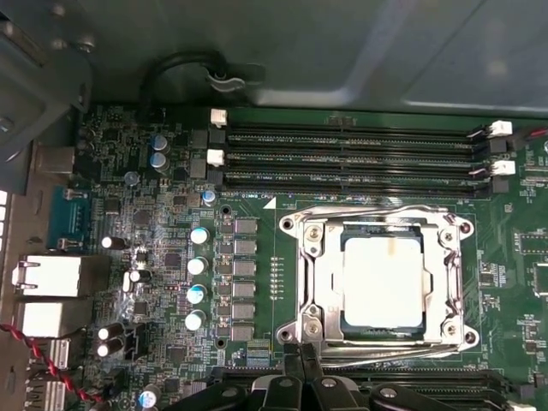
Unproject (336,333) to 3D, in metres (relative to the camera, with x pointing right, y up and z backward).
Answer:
(0.030, -0.060, -0.164)

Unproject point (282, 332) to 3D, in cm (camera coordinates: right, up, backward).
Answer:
(0.4, -6.2, -16.9)

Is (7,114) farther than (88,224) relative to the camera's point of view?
No

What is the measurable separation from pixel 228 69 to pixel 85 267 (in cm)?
11.0

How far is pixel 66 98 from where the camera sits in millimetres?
128

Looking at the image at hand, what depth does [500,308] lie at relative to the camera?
0.573ft

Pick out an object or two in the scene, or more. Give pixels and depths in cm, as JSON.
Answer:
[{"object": "cpu cover", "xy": [312, 274], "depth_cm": 16.8}]

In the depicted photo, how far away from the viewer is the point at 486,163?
17.1 centimetres

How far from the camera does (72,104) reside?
0.133 meters

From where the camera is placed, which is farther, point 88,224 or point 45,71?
point 88,224

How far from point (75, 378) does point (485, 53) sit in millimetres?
231

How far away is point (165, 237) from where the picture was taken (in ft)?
0.568

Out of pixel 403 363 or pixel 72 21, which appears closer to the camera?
pixel 72 21

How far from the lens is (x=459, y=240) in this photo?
6.82 inches

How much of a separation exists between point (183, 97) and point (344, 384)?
0.151 meters

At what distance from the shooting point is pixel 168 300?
0.169 metres

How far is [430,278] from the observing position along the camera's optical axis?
0.169 metres

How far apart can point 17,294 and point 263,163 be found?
124mm
